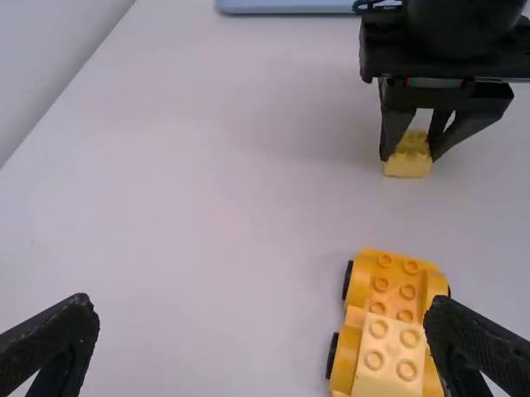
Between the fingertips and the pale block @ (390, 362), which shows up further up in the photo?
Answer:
the fingertips
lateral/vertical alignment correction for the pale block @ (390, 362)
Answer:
6.8 centimeters to the right, 8.3 centimeters down
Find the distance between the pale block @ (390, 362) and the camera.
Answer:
~17.3 centimeters
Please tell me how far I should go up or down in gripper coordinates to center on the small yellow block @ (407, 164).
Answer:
2.6 centimeters down
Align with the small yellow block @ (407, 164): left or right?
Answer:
right
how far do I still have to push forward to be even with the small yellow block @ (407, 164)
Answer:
~17.7 centimeters
